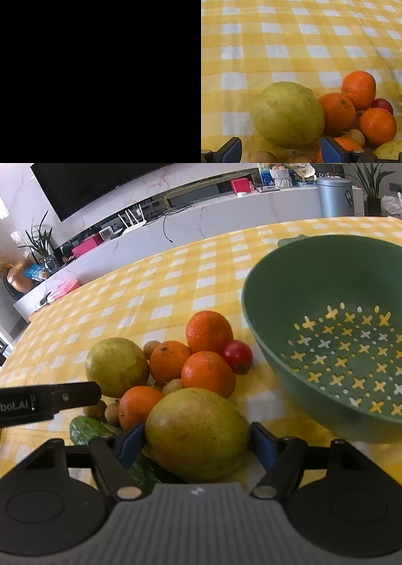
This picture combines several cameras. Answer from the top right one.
The point at (x=369, y=140) appears at a camera distance of 22.2 centimetres.
distance from the point at (x=369, y=140) to the point at (x=383, y=140) is roughly 1.5 centimetres
The camera is separated from the point at (x=346, y=102) by 22.8 centimetres.
The point at (x=219, y=82) sits 25.6 centimetres from the camera.
The vector from the point at (x=340, y=23) to the point at (x=346, y=102) has a length of 22.0 centimetres.
The 3D distance between the point at (x=376, y=53) and the point at (x=219, y=82) comes to 25.3 centimetres.
The z-distance from the camera to the point at (x=383, y=140) is 21.7 centimetres.
